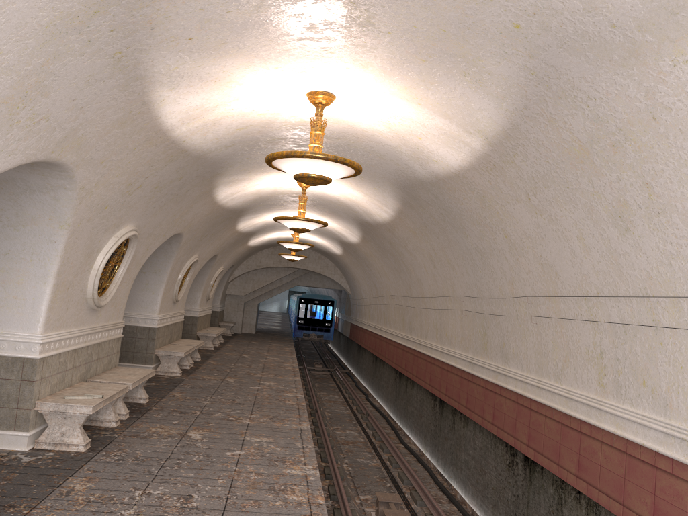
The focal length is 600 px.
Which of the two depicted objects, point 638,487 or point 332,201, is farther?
point 332,201

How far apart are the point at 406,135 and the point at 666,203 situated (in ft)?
10.7

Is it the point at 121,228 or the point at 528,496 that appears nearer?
the point at 528,496

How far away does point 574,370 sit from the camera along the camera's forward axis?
6.07 metres

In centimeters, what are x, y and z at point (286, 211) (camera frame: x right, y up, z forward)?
(-144, 117, 1489)

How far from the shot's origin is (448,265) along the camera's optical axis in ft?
32.2

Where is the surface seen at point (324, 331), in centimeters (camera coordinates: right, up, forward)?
(-103, -395, 3199)

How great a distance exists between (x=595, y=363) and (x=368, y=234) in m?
8.69

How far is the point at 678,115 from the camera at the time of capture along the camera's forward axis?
354 centimetres

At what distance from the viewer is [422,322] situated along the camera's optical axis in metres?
12.8

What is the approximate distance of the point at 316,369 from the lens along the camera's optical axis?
25175mm

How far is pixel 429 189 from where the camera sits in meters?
8.09

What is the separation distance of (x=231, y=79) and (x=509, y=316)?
4.58 meters

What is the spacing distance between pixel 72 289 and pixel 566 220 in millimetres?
5541

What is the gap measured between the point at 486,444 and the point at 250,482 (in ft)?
13.3

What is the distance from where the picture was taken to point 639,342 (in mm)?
4936

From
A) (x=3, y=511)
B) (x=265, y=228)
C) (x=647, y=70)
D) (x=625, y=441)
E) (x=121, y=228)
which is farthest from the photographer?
(x=265, y=228)

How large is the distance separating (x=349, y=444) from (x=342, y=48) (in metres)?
9.66

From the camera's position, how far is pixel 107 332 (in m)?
8.83

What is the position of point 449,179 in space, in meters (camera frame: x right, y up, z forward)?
(1.29, 0.95, 7.25)

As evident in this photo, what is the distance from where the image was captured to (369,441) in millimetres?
13277

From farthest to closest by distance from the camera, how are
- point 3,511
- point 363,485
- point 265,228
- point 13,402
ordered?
point 265,228 → point 363,485 → point 13,402 → point 3,511

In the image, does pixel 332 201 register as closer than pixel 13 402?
No
